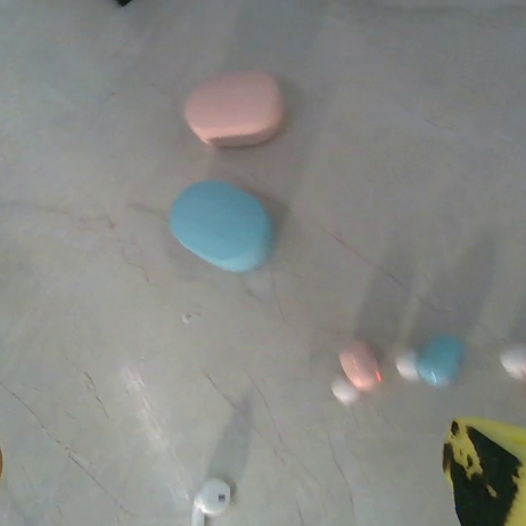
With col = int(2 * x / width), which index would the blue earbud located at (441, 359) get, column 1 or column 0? column 1
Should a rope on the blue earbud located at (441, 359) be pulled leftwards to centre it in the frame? yes
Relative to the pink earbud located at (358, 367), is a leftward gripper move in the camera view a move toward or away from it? away from
